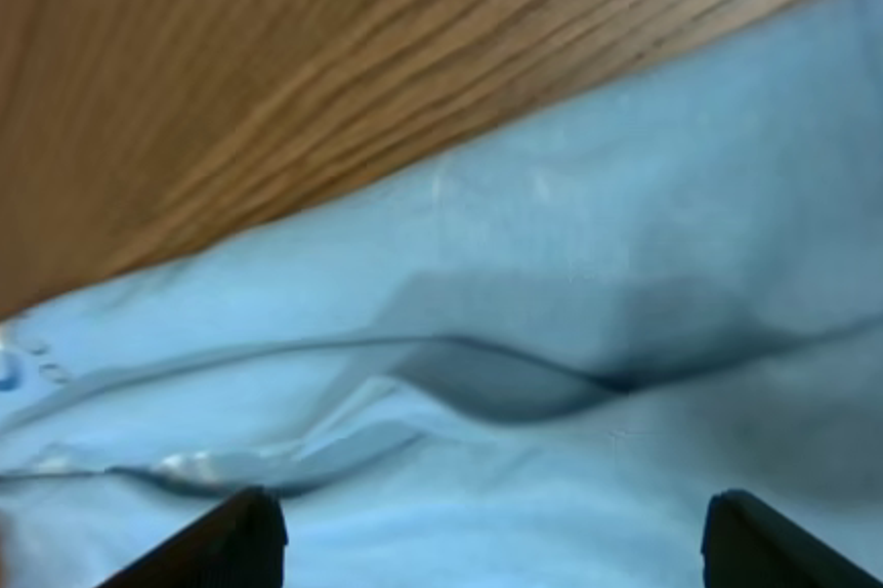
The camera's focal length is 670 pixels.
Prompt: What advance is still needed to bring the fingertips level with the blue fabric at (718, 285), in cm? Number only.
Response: 8.1

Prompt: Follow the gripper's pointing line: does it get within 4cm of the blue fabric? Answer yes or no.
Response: no

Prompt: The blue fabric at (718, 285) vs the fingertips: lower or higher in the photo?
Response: higher

